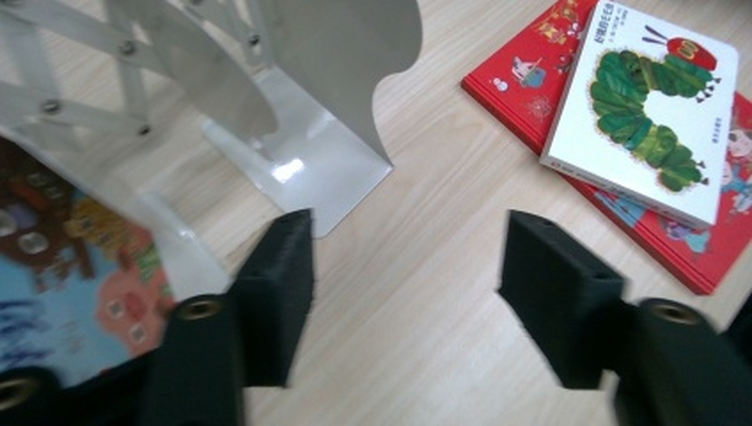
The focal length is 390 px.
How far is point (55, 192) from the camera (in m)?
0.20
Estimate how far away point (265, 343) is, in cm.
7.4
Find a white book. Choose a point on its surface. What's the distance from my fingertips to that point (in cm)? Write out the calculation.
Where the fingertips would meet: at (408, 238), depth ≈ 11.4 cm
White book: at (637, 139), depth ≈ 29.6 cm
Forward = object depth − fingertip depth = 29.6 − 11.4 = 18.2 cm
Right of the fingertips ≈ 19.3 cm
Down from the fingertips ≈ -6.5 cm
Straight-line distance = √(forward² + right² + down²) = √(18.2² + 19.3² + (-6.5)²) = 27.3 cm
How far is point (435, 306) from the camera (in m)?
0.27
